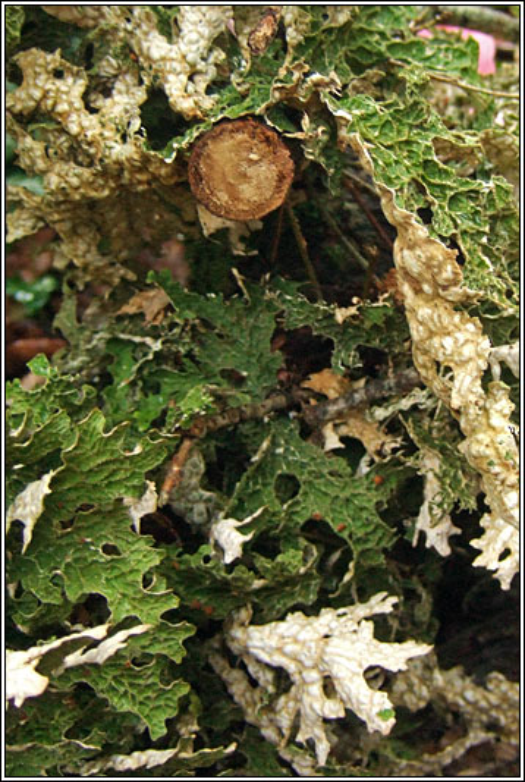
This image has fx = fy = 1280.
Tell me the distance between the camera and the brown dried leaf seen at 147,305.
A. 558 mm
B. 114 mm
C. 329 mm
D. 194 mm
C.
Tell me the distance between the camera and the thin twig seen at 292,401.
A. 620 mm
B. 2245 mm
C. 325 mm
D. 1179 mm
C.
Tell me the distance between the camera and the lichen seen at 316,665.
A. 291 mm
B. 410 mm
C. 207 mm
A.
